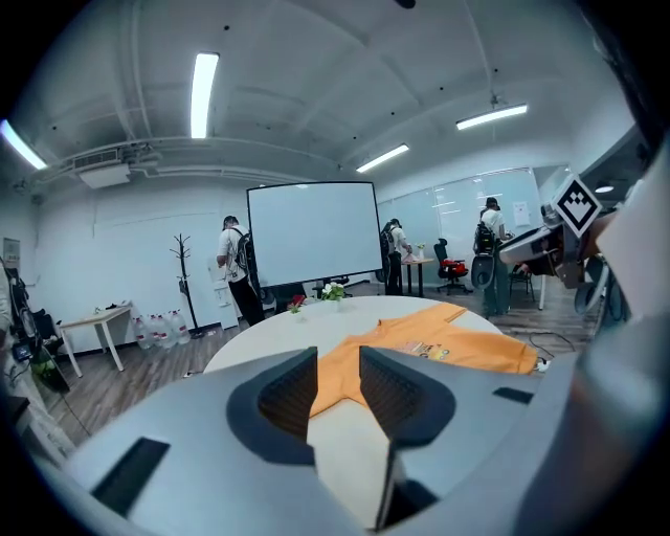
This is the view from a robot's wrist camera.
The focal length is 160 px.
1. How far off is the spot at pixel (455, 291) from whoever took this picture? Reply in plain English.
2.80m or so.
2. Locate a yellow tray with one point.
This photo doesn't show any yellow tray.
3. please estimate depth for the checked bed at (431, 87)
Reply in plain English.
The camera can't see the checked bed from here.
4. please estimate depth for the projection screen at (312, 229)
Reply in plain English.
Approximately 1.35m.
